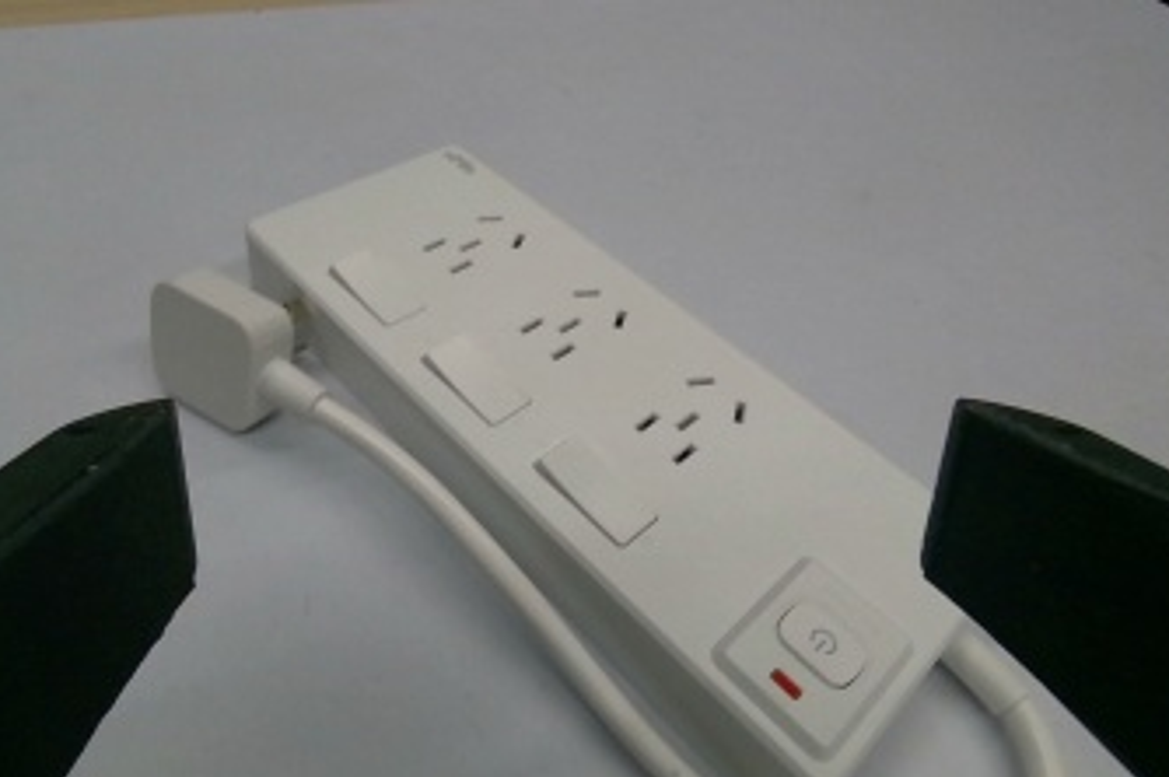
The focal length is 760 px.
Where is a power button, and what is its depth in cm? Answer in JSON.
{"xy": [813, 649], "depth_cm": 15.9}
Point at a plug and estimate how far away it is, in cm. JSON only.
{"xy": [218, 348], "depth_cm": 19.5}
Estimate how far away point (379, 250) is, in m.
0.230
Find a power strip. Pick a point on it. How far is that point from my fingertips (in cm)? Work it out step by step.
Where the fingertips would meet: at (575, 434), depth ≈ 11.2 cm
Power strip: at (589, 456), depth ≈ 18.7 cm
Ahead = object depth − fingertip depth = 18.7 − 11.2 = 7.5 cm
Right of the fingertips ≈ 1.0 cm
Down from the fingertips ≈ 0.7 cm
Total distance = √(ahead² + right² + down²) = √(7.5² + 1.0² + 0.7²) = 7.6 cm
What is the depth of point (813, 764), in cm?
14.6
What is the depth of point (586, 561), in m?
0.170
